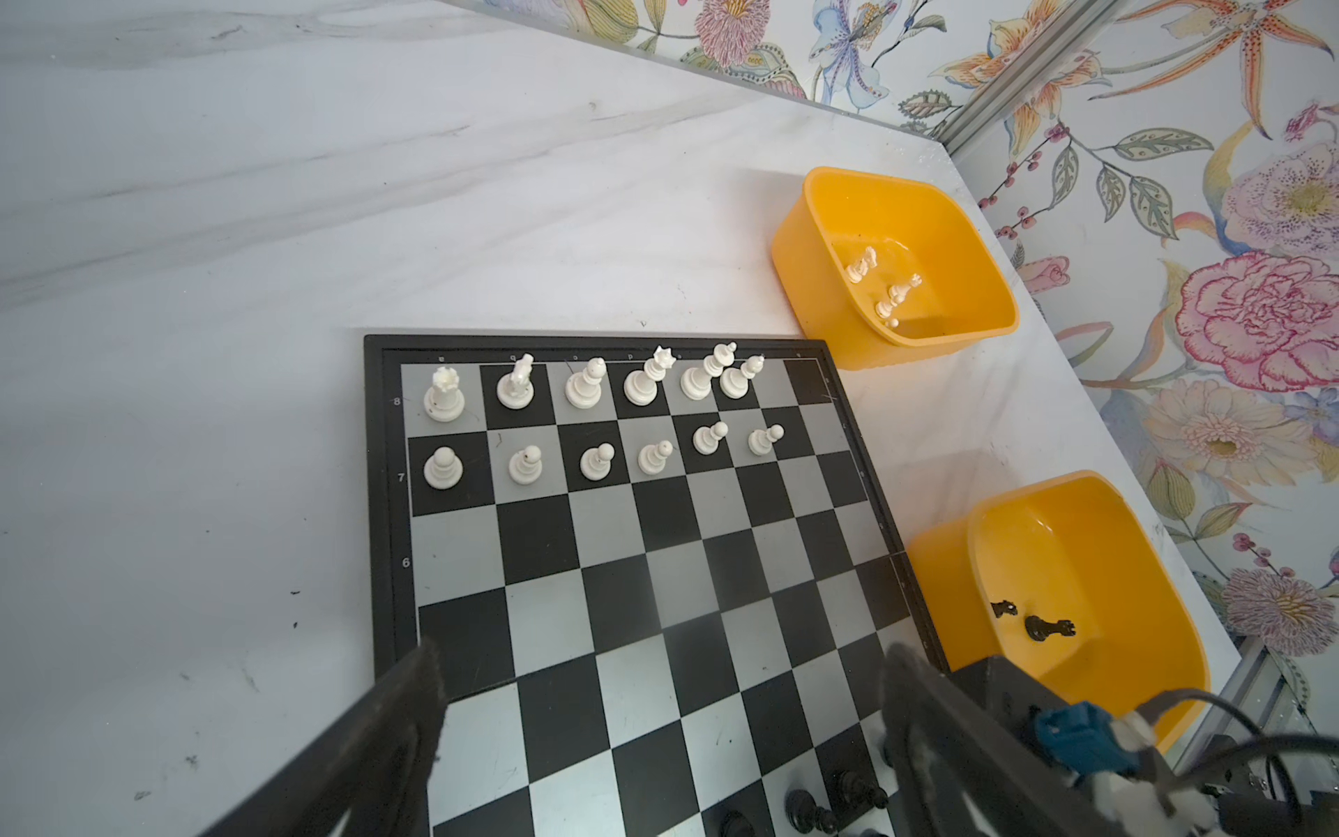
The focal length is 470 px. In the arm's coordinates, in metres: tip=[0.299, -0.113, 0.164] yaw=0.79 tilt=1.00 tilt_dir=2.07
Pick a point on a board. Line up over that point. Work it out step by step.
Board: at (662, 623)
Spot straight below the gripper: (529, 672)
Offset right in the picture ~ 0.064 m
Offset up in the picture ~ 0.020 m
Picture right, in the arm's axes = (cos(yaw), sin(yaw)) = (cos(0.79), sin(0.79)) = (0.704, 0.710)
Picture up, in the arm's axes = (-sin(yaw), cos(yaw)) = (-0.710, 0.704)
Move = offset right * picture right + offset up * picture up = 0.064 * (0.704, 0.710) + 0.020 * (-0.710, 0.704) = (0.031, 0.060) m
New position = tip + move = (0.299, -0.113) + (0.031, 0.060) = (0.330, -0.053) m
Distance to move = sqrt(0.031**2 + 0.060**2) = 0.068 m
Lined up before the move (within 0.02 m)? 0.068 >= 0.02, so no
